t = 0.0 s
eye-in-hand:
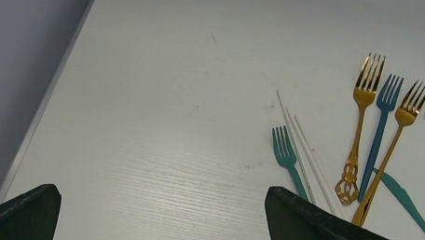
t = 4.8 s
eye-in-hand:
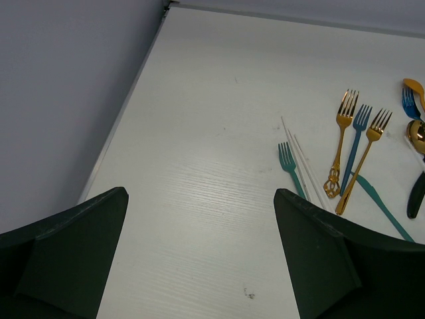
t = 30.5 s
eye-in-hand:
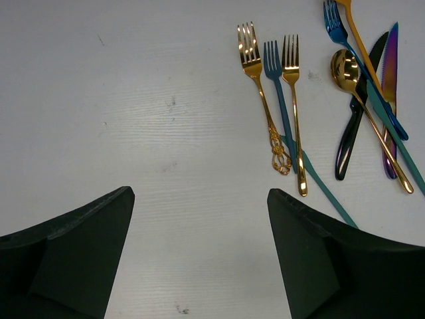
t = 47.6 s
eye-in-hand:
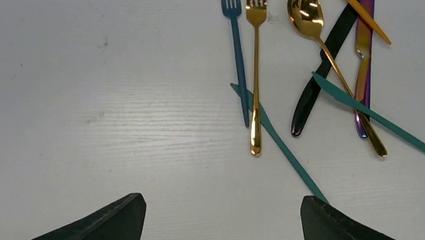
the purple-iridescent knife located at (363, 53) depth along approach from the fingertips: 9.8 inches
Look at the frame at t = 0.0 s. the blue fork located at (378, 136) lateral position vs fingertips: right 9.8 inches
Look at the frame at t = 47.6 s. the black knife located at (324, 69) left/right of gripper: right
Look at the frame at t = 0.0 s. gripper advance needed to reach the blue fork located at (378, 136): 8.3 inches
